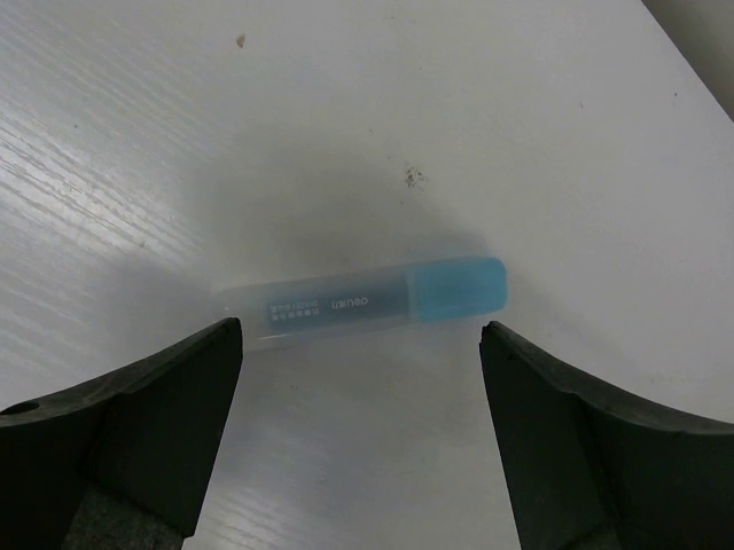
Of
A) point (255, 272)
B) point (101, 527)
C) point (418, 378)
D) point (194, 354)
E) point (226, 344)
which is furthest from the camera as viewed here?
point (418, 378)

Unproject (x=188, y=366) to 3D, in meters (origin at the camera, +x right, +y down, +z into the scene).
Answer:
(-0.046, 0.023, 0.108)

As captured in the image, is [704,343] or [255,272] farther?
[704,343]

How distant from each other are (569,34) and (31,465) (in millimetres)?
240

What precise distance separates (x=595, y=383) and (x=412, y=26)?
152 mm

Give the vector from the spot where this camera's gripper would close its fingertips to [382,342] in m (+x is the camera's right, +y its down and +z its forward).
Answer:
(0.008, 0.010, 0.040)

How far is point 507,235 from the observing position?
8.08 inches

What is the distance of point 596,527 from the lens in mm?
73

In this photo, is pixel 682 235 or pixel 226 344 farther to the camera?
pixel 682 235

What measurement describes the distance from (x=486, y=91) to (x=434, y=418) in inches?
5.76

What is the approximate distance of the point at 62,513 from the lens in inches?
2.66

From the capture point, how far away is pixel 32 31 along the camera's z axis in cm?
13.7

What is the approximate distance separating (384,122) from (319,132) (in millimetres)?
27

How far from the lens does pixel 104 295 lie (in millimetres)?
152

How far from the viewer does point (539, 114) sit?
0.20 m

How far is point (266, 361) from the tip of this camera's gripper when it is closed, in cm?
4.7

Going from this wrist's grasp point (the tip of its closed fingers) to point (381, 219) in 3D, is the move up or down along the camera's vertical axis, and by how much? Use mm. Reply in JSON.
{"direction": "up", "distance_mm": 40}

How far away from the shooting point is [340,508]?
0.626 feet

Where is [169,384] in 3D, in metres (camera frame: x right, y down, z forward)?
(-0.046, 0.025, 0.099)

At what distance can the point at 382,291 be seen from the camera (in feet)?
0.58

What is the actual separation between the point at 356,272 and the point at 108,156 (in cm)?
9.5

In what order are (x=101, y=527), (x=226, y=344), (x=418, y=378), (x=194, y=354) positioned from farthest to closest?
(x=418, y=378)
(x=226, y=344)
(x=194, y=354)
(x=101, y=527)

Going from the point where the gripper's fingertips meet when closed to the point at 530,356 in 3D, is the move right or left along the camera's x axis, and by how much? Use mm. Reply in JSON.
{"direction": "right", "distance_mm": 43}

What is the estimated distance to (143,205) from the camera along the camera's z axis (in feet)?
0.50

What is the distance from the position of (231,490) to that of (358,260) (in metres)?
0.10

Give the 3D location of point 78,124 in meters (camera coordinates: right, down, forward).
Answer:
(-0.096, -0.048, 0.144)

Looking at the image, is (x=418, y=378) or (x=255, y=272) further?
(x=418, y=378)
